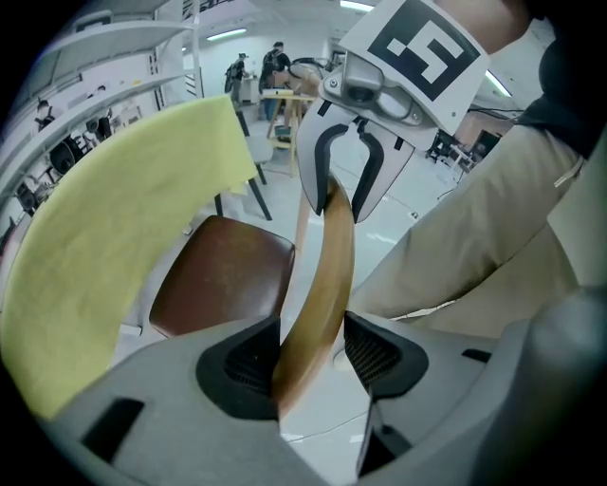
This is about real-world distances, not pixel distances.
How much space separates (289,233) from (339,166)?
1.210 m

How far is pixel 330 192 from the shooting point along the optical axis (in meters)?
0.151

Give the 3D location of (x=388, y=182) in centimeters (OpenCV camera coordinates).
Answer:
(7.4, -5.7, 11.9)

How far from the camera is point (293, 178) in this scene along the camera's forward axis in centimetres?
132.6

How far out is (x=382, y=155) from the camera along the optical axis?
107mm

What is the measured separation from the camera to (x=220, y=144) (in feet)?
1.045

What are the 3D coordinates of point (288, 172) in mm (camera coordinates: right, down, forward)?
(-210, -730, 1384)

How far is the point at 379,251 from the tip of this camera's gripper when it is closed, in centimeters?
103.9

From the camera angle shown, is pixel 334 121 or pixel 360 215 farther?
pixel 360 215

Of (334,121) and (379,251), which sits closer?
(334,121)

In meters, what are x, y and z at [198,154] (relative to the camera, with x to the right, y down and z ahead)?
(-0.263, -0.212, 0.260)

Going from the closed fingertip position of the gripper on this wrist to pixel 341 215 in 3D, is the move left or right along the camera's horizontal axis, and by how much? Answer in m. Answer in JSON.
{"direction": "right", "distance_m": 0.023}

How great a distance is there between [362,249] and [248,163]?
0.881 m

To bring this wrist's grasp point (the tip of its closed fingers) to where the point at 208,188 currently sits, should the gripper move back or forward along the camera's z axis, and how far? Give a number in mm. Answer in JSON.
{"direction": "forward", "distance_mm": 220}

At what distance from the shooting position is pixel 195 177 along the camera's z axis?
0.905 feet

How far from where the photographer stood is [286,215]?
1053 mm

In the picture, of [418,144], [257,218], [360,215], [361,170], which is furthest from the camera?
[361,170]

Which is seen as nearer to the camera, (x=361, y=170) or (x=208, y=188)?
(x=208, y=188)

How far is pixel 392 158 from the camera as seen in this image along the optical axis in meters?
0.106

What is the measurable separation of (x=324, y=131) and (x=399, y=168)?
74 millimetres

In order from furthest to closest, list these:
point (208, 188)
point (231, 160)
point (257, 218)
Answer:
point (257, 218), point (231, 160), point (208, 188)

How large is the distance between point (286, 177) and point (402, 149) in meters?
1.382

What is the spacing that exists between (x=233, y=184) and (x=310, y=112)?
436mm

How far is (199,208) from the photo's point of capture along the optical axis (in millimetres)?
321

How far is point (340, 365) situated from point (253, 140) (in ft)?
4.632

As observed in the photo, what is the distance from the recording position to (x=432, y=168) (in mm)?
2443

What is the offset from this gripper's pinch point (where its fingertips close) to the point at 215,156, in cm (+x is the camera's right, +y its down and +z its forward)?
(-26.3, -29.1, 20.7)
